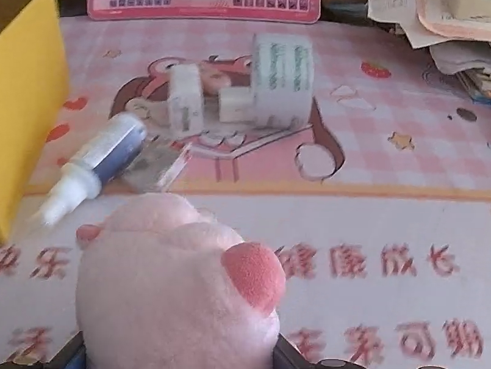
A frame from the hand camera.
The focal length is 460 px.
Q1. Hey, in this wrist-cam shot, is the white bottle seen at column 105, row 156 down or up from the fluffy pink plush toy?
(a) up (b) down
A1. a

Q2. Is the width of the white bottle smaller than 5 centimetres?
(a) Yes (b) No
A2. a

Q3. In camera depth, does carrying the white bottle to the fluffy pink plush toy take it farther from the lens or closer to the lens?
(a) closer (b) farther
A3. a

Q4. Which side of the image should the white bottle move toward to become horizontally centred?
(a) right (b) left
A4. a

